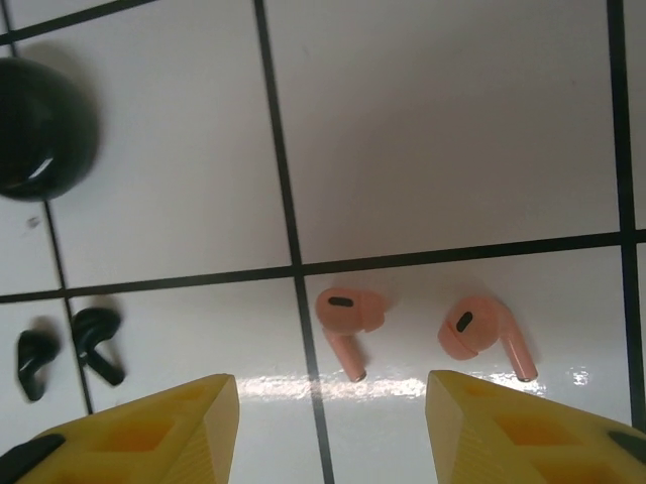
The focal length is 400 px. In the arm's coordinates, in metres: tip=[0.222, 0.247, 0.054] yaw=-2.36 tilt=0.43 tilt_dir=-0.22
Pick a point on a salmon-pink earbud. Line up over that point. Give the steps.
Salmon-pink earbud: at (478, 322)
Spot straight below the gripper: (360, 336)
Error right in the image ≈ 0.036 m
Error up in the image ≈ 0.009 m
Image right, in the arm's axes = (cos(yaw), sin(yaw)) = (cos(-2.36), sin(-2.36)) = (-0.710, -0.704)
Image up, in the arm's axes = (-sin(yaw), cos(yaw)) = (0.704, -0.710)
Move = error right × image right + error up × image up = 0.036 × (-0.710, -0.704) + 0.009 × (0.704, -0.710) = (-0.019, -0.032) m
Goal = tip + move = (0.222, 0.247) + (-0.019, -0.032) = (0.203, 0.215) m
Length of the move = √((-0.019)² + (-0.032)²) = 0.037 m
Already lined up (within 0.02 m)? 0.037 ≥ 0.02, so no
